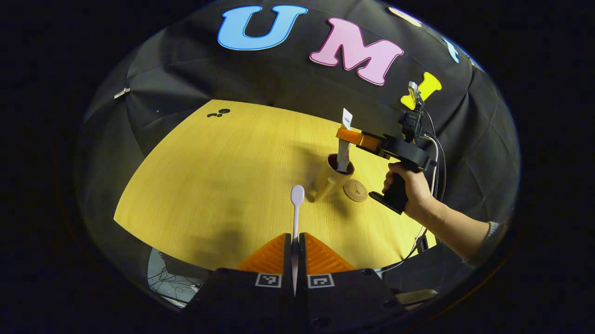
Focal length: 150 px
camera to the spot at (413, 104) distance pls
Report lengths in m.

Maybe 0.510 m.

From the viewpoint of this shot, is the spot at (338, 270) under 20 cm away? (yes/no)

yes

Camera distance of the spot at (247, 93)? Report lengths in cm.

58.2 cm or so.

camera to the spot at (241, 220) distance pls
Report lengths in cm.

Depth: 28.8 cm.

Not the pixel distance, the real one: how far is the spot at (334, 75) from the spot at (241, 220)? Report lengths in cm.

It's about 65.5 cm.

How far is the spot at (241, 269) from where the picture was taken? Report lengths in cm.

Roughly 7.6 cm.

